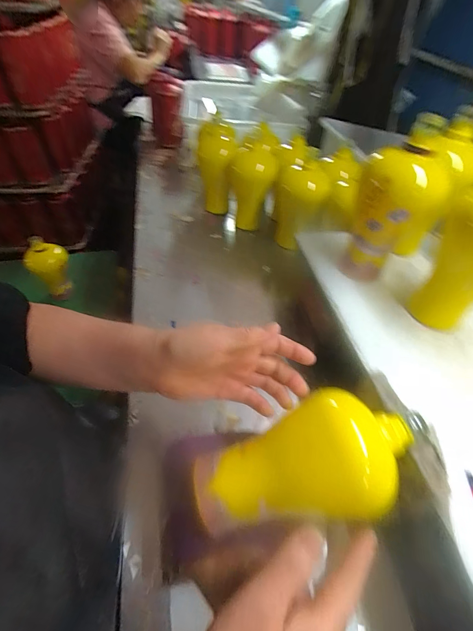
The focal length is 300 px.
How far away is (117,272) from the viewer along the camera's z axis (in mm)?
1178

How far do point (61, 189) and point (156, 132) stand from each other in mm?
403

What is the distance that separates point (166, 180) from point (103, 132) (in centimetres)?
72.9

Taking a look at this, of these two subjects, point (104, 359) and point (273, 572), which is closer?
point (273, 572)

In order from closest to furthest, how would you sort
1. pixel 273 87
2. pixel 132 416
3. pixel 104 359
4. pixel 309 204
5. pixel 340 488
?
pixel 340 488 → pixel 104 359 → pixel 132 416 → pixel 309 204 → pixel 273 87

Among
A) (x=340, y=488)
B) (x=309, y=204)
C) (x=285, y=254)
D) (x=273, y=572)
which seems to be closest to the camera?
(x=273, y=572)

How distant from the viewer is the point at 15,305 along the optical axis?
0.350 meters

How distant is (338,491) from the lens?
250mm

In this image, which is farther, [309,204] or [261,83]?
[261,83]

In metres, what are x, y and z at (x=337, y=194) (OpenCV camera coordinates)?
(0.201, -0.240, 0.602)

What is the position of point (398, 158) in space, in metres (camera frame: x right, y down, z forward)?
(0.189, -0.184, 0.355)

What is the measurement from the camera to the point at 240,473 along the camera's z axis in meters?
0.271

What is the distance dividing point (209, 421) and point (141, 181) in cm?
71.1

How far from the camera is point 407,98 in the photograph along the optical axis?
0.858m

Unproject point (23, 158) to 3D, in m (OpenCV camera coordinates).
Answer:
(-0.657, -0.485, 0.938)

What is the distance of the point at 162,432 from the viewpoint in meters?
0.425

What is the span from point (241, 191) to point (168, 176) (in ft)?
1.004

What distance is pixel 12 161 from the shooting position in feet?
3.087

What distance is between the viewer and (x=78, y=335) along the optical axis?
13.61 inches

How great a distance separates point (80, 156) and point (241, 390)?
45.24 inches

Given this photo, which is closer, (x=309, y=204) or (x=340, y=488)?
(x=340, y=488)

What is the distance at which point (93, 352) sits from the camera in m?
0.326

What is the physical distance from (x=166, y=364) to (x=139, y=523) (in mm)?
206
